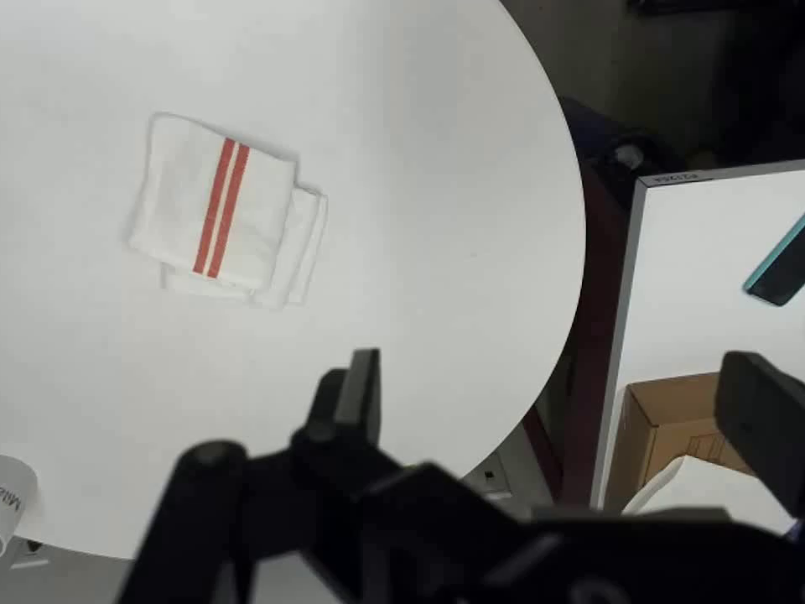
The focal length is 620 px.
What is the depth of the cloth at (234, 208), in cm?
57.8
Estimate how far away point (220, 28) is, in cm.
53.2
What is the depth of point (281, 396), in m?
0.770
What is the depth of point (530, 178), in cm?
65.4
